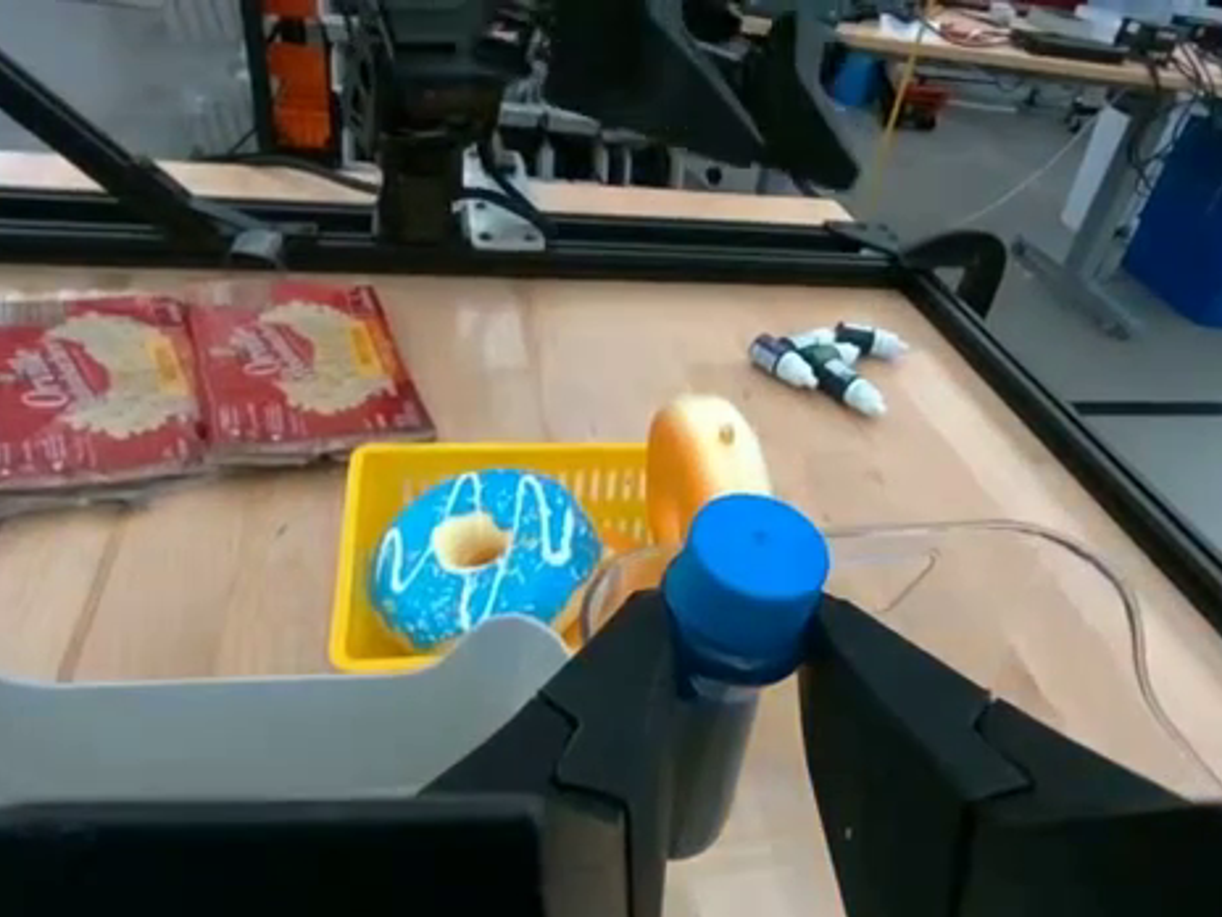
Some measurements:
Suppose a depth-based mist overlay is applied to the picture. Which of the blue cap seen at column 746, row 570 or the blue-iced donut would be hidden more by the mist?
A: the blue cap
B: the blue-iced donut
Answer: B
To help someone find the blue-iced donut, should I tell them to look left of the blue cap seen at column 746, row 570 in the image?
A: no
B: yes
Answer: B
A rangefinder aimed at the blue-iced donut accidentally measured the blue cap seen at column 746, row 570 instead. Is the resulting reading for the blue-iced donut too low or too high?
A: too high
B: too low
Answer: B
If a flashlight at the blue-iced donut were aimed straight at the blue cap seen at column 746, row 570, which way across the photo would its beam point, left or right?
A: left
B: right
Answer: B
